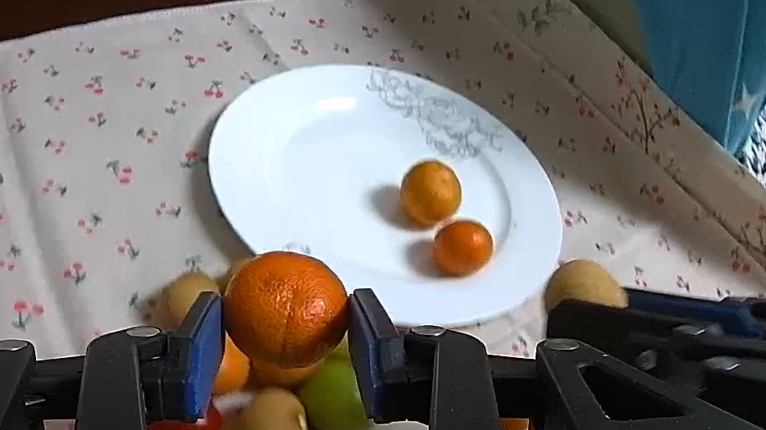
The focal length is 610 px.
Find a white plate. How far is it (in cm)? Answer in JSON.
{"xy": [310, 156], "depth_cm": 35.3}
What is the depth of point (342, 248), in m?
0.303
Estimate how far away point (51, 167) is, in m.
0.315
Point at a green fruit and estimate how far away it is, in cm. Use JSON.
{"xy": [332, 400], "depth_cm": 22.3}
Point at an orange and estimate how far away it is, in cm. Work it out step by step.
Location: (287, 307)
Edges: (223, 309), (346, 309)
Size in pixels = 346 − 223 = 123 px
Physical size ≈ 2.9 cm
Distance = focal length × physical size / size in pixels = 610 × 2.9 / 123 = 14.4 cm
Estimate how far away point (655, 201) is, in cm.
36.0
